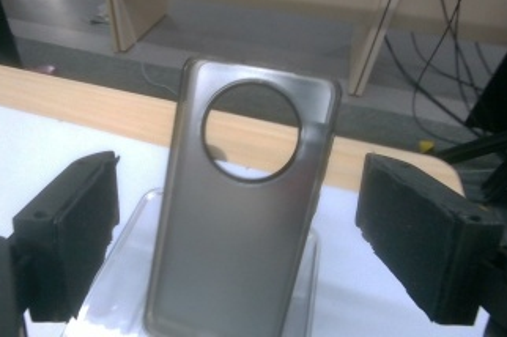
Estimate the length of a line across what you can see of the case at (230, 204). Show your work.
Physical size ≈ 8.3 cm
Edge pixels: (162, 195), (313, 215)
Apparent size = √((313 - 162)² + (215 - 195)²) = 152 px
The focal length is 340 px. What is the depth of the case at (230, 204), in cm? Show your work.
Depth = focal length × physical size / apparent size = 340 × 8.3 / 152 = 18.6 cm
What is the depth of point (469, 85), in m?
1.401
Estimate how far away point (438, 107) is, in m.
1.496
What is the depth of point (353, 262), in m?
0.250
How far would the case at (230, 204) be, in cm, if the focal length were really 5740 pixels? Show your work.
Depth = focal length × physical size / apparent size = 5740 × 8.3 / 152 = 313.4 cm
